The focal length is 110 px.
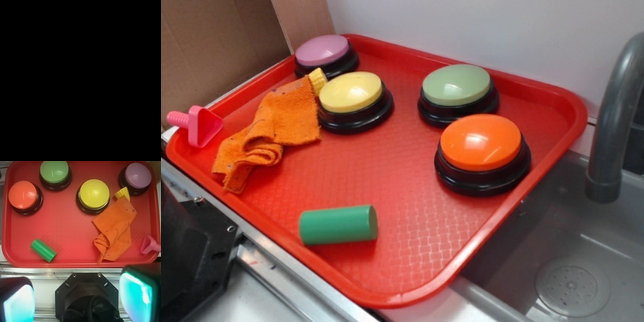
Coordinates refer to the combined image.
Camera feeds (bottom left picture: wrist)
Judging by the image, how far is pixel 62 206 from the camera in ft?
0.94

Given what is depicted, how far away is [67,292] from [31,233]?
0.564 feet

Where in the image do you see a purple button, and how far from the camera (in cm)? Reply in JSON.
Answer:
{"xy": [137, 177], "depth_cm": 26.9}

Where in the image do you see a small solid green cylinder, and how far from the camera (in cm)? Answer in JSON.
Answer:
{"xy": [43, 250], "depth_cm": 25.4}

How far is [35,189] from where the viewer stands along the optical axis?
0.25 metres

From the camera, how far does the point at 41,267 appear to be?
27.1 cm

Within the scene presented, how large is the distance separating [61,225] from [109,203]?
0.14 m

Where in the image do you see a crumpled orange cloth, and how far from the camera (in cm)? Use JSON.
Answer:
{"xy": [114, 231], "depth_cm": 26.2}

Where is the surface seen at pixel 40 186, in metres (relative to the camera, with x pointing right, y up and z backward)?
(-0.106, 0.146, -0.287)

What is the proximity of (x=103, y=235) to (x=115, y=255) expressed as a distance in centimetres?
5.7

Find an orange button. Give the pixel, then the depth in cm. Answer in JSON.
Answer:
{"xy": [23, 195], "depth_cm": 24.8}

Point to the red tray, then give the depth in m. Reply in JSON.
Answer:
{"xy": [68, 228], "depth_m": 0.286}

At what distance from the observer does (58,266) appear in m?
0.27

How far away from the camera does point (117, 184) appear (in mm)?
297

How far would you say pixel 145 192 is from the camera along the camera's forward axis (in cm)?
30.0

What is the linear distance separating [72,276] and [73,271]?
1.5 centimetres

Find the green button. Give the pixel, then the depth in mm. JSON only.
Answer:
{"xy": [54, 172], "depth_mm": 256}

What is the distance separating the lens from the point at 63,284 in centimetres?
26.2

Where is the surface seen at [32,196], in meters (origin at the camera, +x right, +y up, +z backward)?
(-0.110, 0.104, -0.252)

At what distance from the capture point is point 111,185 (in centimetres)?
29.7
